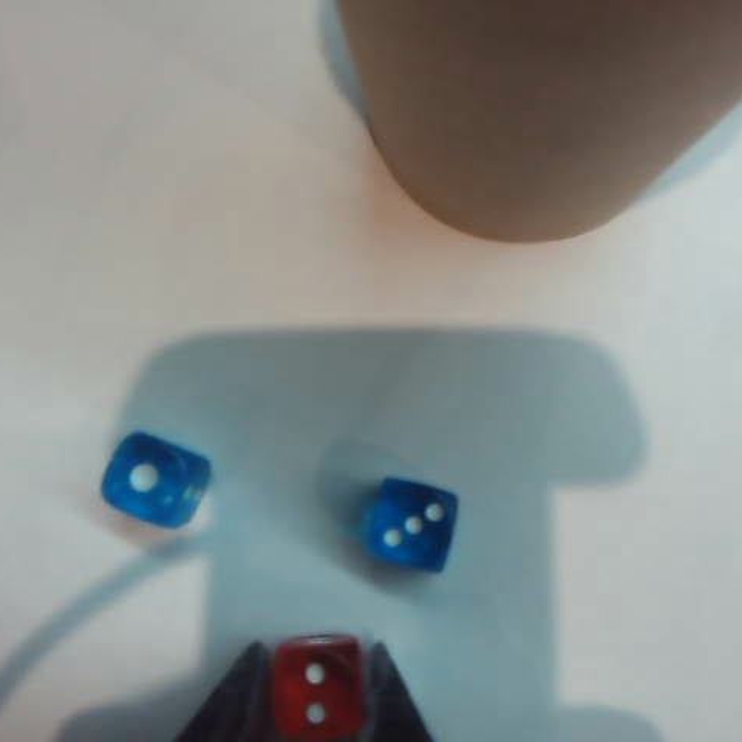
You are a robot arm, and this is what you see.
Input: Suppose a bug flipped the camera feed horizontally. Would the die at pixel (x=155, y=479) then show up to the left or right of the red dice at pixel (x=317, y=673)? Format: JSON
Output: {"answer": "right"}
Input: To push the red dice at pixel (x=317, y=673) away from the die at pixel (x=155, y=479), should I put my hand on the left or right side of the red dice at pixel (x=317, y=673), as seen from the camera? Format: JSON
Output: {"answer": "left"}
